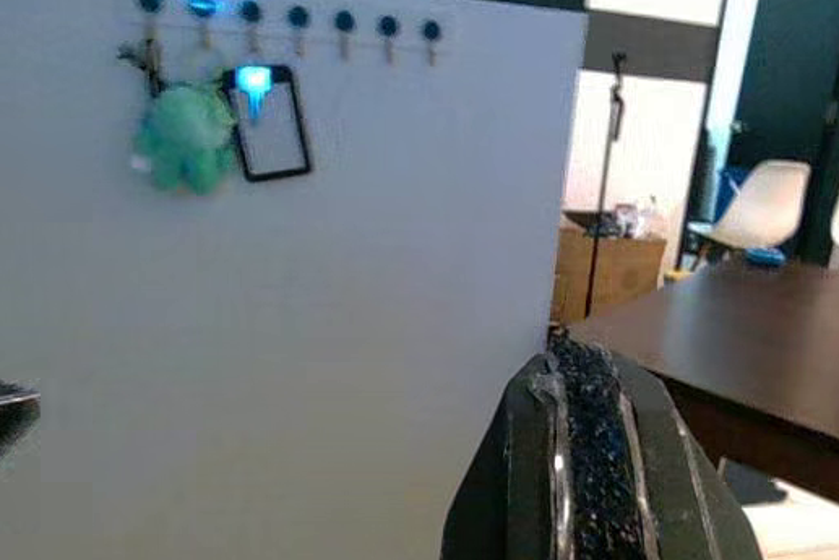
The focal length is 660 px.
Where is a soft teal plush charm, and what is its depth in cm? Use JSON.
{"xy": [185, 150], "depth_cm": 54.0}
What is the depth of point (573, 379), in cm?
8.6
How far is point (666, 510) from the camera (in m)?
0.07
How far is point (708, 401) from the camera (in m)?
0.72
